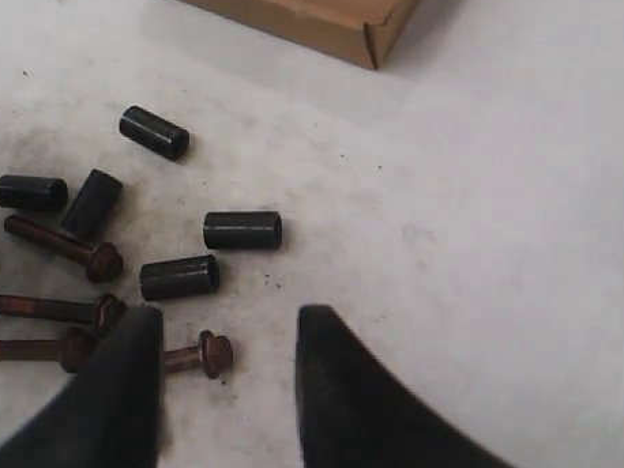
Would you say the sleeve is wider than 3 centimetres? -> nope
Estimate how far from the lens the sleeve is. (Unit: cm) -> 30.0
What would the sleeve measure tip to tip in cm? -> 3.7
